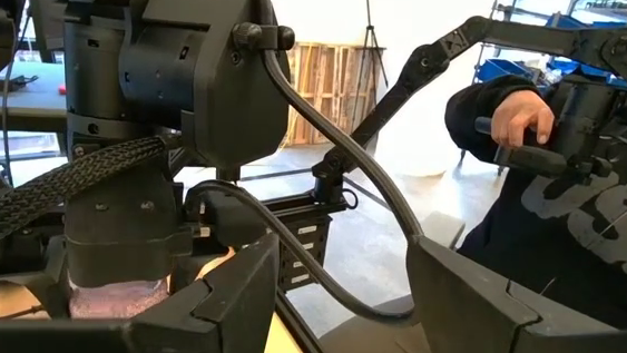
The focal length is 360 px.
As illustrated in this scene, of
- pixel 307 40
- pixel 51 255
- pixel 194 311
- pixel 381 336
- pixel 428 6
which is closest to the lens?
pixel 194 311

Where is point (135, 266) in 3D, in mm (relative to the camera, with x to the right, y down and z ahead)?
(-98, 49, 194)

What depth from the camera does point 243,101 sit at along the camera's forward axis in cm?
16.8

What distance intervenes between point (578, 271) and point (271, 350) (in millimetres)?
482

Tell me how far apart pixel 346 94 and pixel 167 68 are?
370.7 centimetres

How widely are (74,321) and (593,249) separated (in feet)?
2.224

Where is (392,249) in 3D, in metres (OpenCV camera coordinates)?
(0.502, 0.469, 2.288)

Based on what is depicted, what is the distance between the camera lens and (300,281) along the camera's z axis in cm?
82.7

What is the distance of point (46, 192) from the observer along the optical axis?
0.569 ft

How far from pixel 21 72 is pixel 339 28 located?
291.9cm

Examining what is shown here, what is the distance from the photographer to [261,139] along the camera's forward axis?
0.182m

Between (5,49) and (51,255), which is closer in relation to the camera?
(51,255)

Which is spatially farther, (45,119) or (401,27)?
(401,27)

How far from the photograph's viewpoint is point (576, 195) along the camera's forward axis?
549 mm

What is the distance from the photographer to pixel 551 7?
3648 mm

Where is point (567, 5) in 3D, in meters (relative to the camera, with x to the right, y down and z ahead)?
(2.538, -1.713, 3.657)

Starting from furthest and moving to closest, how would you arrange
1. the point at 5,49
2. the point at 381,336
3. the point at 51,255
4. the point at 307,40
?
the point at 307,40 > the point at 381,336 > the point at 5,49 > the point at 51,255

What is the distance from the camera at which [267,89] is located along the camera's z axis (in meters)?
0.176

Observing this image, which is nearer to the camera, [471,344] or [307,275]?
[471,344]

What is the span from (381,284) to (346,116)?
2.268 m

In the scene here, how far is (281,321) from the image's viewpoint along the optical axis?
52.0cm

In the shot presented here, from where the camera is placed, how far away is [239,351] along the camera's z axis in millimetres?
68

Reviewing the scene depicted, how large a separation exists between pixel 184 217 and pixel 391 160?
135.06 inches
